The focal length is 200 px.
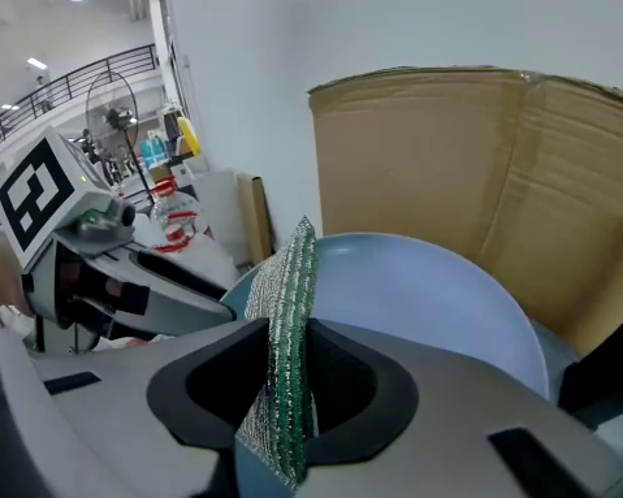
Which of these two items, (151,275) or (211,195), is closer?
(151,275)

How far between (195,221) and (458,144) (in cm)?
70.8

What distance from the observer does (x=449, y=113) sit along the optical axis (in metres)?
0.146

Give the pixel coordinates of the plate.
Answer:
(425, 304)

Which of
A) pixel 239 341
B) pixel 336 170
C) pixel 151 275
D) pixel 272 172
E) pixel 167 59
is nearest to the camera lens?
pixel 239 341

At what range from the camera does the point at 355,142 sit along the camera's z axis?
10.30 inches

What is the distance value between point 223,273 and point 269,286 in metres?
0.525

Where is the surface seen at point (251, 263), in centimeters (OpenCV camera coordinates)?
(-31.6, 8.1, 101.9)

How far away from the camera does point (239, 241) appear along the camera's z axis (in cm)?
94.0

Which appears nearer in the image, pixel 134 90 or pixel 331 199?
pixel 331 199

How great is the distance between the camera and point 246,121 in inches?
21.39

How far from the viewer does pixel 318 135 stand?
32.0cm

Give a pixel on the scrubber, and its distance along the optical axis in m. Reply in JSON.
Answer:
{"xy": [289, 330], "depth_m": 0.098}

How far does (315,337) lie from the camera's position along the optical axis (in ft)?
0.310

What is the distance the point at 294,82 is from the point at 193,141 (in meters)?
1.679

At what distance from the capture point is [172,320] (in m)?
0.107

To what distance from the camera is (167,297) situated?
4.01 inches

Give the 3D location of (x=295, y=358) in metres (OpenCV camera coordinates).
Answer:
(-0.007, 0.055, 0.094)

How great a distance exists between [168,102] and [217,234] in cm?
492.0
